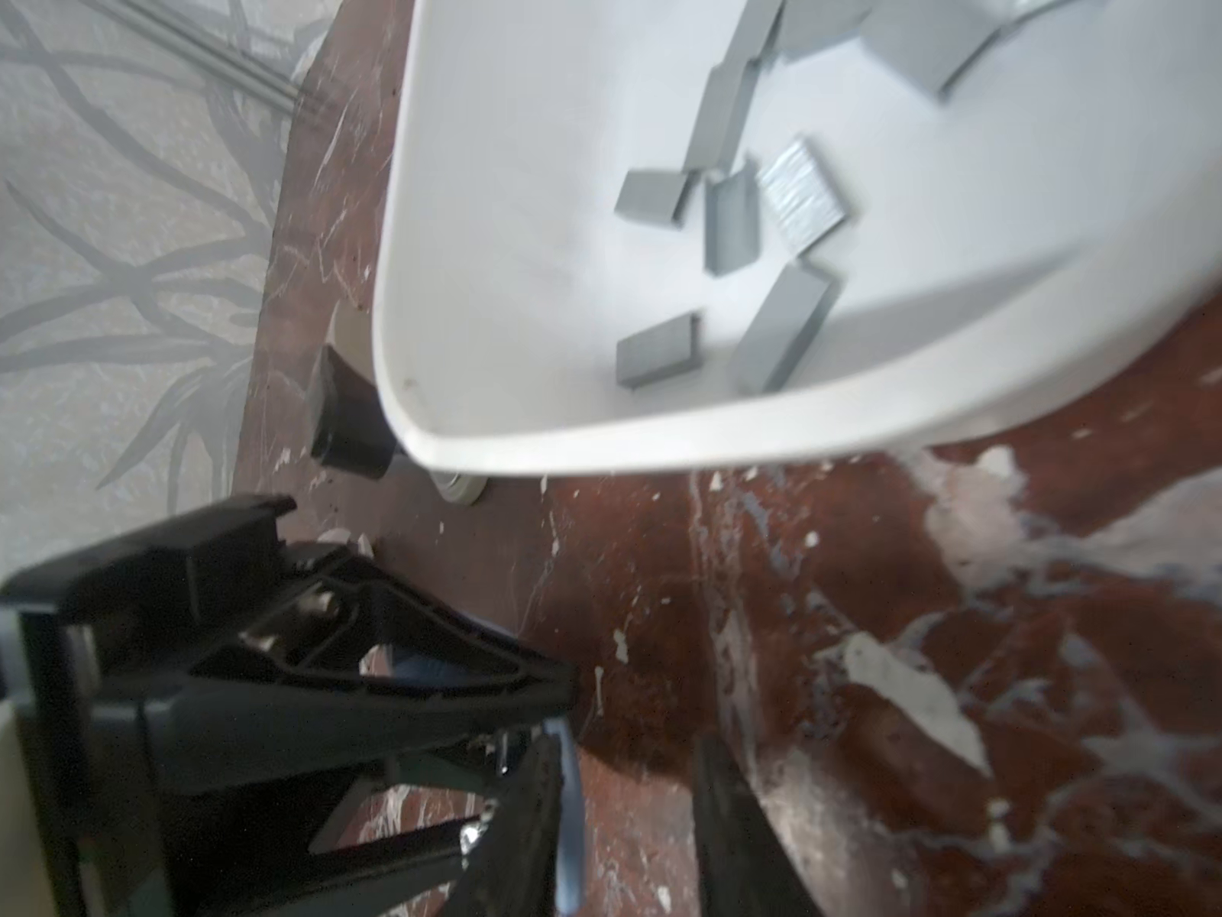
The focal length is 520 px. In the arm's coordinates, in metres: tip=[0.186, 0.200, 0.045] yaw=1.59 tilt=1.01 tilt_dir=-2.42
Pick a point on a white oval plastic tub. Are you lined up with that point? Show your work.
White oval plastic tub: pixel (1146, 135)
Going straight down, the gripper lands at: (730, 723)
Gap right in the picture ≈ 0.084 m
Gap up in the picture ≈ 0.091 m
Picture right, in the arm's axes = (cos(yaw), sin(yaw)) = (cos(1.59), sin(1.59)) = (-0.019, 1.000)
Picture up, in the arm's axes = (-sin(yaw), cos(yaw)) = (-1.000, -0.019)
Move = gap right * picture right + gap up * picture up = 0.084 * (-0.019, 1.000) + 0.091 * (-1.000, -0.019) = (-0.093, 0.082) m
Target = tip + move = (0.186, 0.200) + (-0.093, 0.082) = (0.093, 0.282) m
Length of the move = sqrt((-0.093)^2 + 0.082^2) = 0.124 m
Lined up (within 0.02 m)? 0.124 >= 0.02, so no
